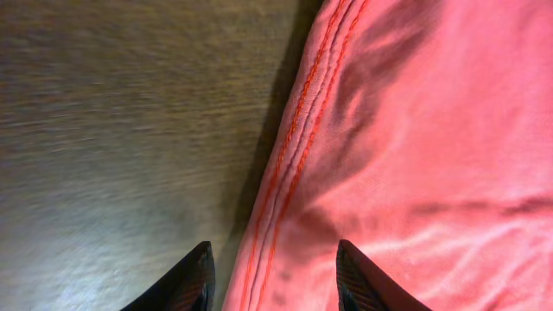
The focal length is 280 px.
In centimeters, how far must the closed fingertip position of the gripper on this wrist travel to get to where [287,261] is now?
1.9

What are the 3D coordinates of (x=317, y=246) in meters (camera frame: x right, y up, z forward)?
(0.016, -0.036, 0.112)

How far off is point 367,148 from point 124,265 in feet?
0.335

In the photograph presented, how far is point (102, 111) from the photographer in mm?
90

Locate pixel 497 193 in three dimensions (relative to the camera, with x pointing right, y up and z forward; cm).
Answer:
(9.5, -1.6, 12.0)

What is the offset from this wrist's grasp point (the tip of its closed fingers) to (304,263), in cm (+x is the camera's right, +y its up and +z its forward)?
(1.2, -1.0, 1.7)

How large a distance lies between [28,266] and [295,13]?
0.427ft

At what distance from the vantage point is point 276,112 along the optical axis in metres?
0.098

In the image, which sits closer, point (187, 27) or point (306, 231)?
point (187, 27)

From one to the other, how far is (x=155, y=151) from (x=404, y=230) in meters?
0.103

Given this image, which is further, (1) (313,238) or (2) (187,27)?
(1) (313,238)

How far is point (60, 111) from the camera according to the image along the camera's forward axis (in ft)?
0.291

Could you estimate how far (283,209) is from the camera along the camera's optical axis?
106 millimetres

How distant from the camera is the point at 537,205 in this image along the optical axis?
12.3 cm

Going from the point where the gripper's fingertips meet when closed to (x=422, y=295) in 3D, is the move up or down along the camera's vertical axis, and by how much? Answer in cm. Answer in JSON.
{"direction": "down", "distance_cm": 3.0}

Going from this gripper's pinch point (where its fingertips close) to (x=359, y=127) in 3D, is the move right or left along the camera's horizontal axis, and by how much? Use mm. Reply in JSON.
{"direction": "right", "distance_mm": 30}

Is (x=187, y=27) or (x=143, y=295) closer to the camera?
(x=143, y=295)

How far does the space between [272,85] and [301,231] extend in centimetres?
5.7

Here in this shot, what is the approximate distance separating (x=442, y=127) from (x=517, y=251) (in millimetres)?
76

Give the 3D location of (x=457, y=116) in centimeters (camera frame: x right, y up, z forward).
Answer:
(7.0, 1.6, 10.8)

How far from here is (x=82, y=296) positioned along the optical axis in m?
0.108

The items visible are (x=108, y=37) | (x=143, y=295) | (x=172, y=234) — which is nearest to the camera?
(x=143, y=295)

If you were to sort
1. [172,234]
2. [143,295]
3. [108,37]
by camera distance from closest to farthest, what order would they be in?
[143,295] → [108,37] → [172,234]

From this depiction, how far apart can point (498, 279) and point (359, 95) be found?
0.381ft

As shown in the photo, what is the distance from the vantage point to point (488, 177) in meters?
0.117

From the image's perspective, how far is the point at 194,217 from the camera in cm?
10.5

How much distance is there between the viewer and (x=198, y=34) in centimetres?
8.8
